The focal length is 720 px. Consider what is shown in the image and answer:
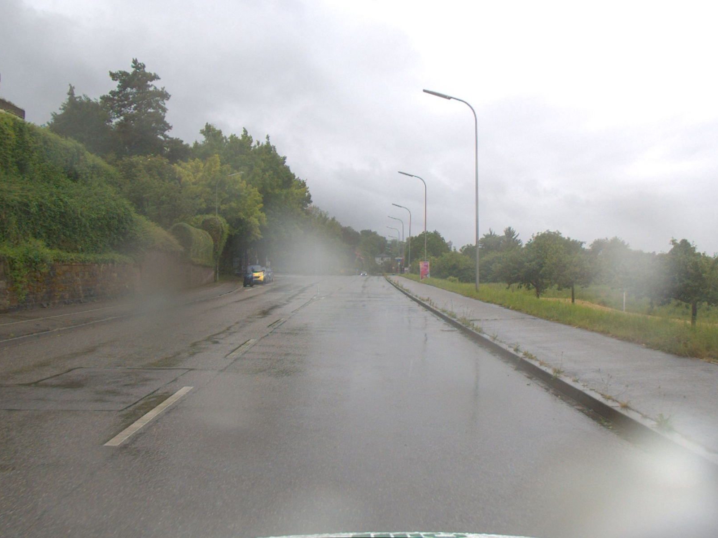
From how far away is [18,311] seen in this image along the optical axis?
19.9 m

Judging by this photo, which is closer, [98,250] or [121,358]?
[121,358]

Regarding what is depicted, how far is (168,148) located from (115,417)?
211ft

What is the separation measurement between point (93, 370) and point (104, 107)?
7109cm

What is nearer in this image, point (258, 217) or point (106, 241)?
point (106, 241)

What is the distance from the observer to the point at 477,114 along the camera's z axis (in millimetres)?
32546

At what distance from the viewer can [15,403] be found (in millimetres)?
8004

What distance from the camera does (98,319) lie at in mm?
18065

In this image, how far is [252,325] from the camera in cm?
1829

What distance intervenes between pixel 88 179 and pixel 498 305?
56.1ft

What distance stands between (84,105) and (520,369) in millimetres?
64344

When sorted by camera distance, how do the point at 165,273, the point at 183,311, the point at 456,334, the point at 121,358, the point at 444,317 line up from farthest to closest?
the point at 165,273 → the point at 183,311 → the point at 444,317 → the point at 456,334 → the point at 121,358

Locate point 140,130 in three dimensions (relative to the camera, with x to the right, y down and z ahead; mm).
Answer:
(-21397, -12996, 71353)

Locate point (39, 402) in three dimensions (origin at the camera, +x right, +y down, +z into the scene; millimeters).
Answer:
(-3471, 1384, 7944)

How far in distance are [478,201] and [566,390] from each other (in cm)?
2388

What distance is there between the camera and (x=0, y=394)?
8414 millimetres

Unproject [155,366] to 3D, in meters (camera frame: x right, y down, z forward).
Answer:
(-3.00, 1.38, 10.77)

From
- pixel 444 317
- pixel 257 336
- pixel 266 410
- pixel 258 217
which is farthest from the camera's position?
pixel 258 217

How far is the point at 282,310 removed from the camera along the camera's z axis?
24300mm

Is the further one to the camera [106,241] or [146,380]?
[106,241]

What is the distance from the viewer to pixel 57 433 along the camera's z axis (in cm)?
661

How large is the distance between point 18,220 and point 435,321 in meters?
12.9

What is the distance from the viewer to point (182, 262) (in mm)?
39335
